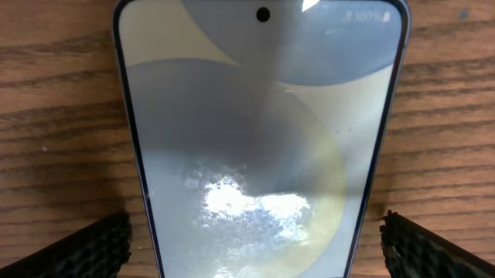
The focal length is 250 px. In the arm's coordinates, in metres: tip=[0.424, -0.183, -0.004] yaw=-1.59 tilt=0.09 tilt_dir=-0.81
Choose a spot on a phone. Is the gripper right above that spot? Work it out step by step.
Phone: at (258, 77)
Where the gripper would land: (245, 228)
Gap right in the picture ≈ 0.003 m
Gap up in the picture ≈ 0.057 m
Picture right, in the arm's axes = (cos(yaw), sin(yaw)) = (cos(-1.59), sin(-1.59)) = (-0.019, -1.000)
Picture up, in the arm's axes = (-sin(yaw), cos(yaw)) = (1.000, -0.019)
Move = gap right × picture right + gap up × picture up = 0.003 × (-0.019, -1.000) + 0.057 × (1.000, -0.019) = (0.057, -0.004) m
Target = tip + move = (0.424, -0.183) + (0.057, -0.004) = (0.481, -0.187) m
Length of the move = √(0.057² + (-0.004)²) = 0.057 m
Lined up (within 0.02 m)? 0.057 ≥ 0.02, so no
